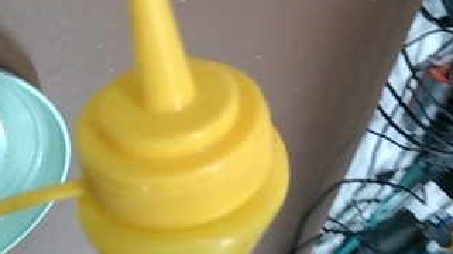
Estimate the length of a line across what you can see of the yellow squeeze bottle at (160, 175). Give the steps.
True span: about 3.9 cm
Endpoints: (78, 150), (276, 212)
Span in the image = sqrt((276 - 78)^2 + (212 - 150)^2) = 207 px
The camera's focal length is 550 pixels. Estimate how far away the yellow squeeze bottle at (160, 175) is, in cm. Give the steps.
Depth = focal length * true span / span in the image = 550 * 3.9 / 207 = 10.4 cm
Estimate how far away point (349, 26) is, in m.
0.49
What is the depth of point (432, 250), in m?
0.97
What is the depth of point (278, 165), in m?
0.11
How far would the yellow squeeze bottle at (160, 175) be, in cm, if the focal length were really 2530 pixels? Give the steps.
Depth = focal length * true span / span in the image = 2530 * 3.9 / 207 = 47.7 cm
